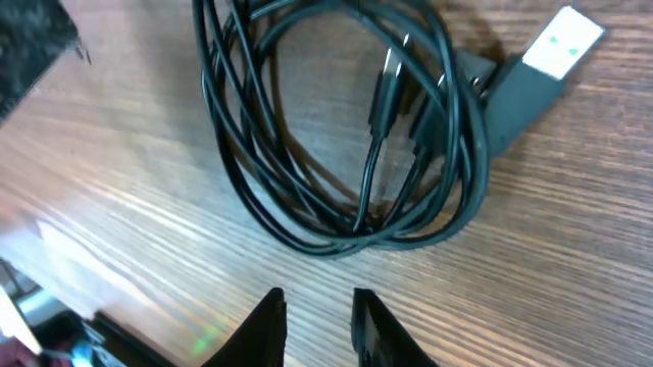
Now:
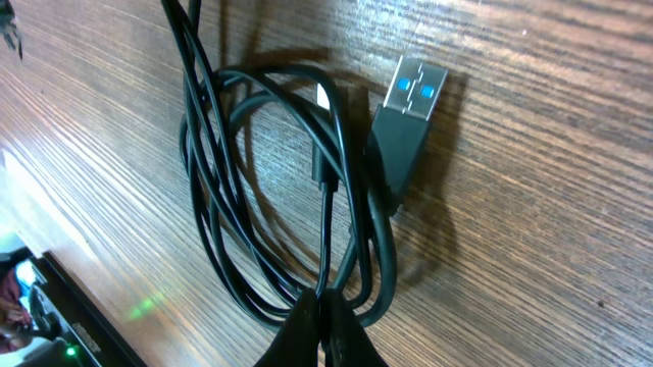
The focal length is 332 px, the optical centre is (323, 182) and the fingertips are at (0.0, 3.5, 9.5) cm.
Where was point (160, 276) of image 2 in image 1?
[223, 300]
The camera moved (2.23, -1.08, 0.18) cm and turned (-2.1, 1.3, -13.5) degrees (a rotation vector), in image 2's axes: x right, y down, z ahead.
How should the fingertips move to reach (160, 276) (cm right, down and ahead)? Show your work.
Match in image 1: (223, 300)
Lens distortion: small
Without the rotation = (223, 300) rotated by (2.1, -1.3, 13.5) degrees = (193, 260)
Parallax in x = 193 − 160 = 33 px
Pixels from centre = 193 − 323 = -130 px
Depth = (focal length × move right − pixels from centre × move ahead) / parallax = (332 × 2.23 − (-130) × 0.18) / 33 = (740.36 − (-23.4)) / 33 = 763.76 / 33 = 23.1 cm
Right of the camera = (x − centre x) × depth / focal length = (160 − 323) × 23.1 / 332 = -11.3 cm
Down from the camera = (y − centre y) × depth / focal length = (276 − 182) × 23.1 / 332 = 6.5 cm
Offset = (right, down, depth) − fingertips = (-11.3, 6.5, 23.1) − (0.0, 3.5, 9.5) = (-11.3, 3.0, 13.6) cm
If I closed now, would that point be between the fingertips? no
